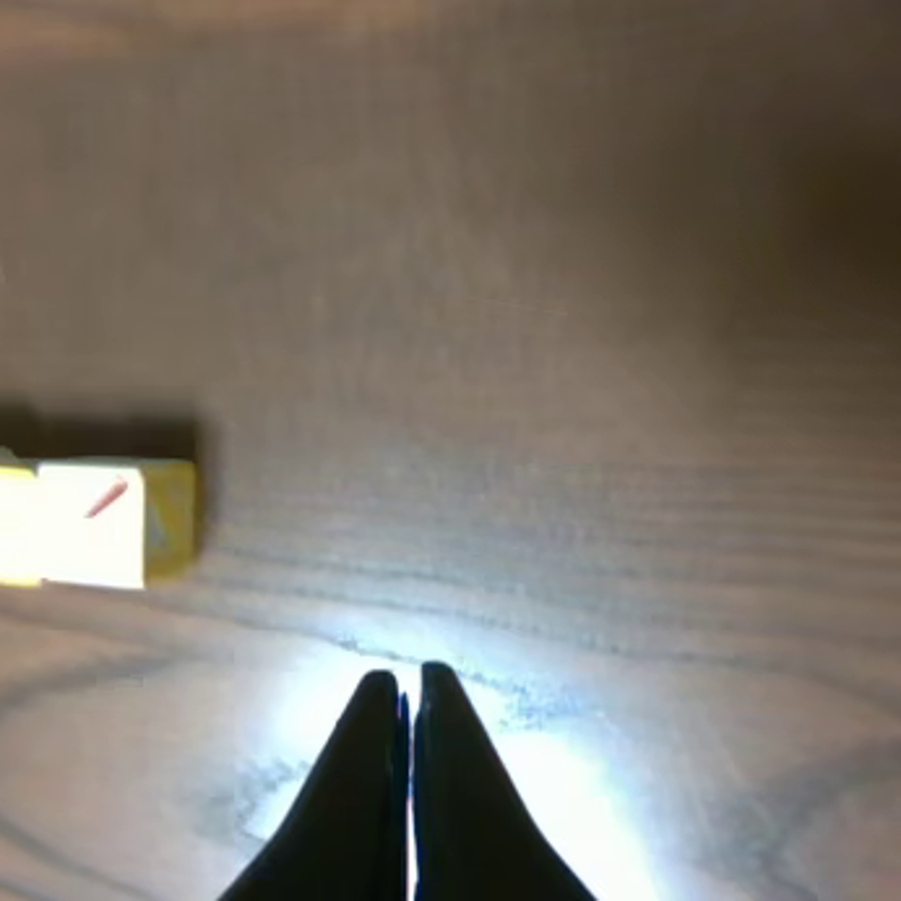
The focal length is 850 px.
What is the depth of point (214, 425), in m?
0.241
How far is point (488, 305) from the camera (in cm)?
22.1
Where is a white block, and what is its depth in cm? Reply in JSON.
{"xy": [92, 519], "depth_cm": 21.8}
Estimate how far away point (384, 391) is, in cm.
22.9
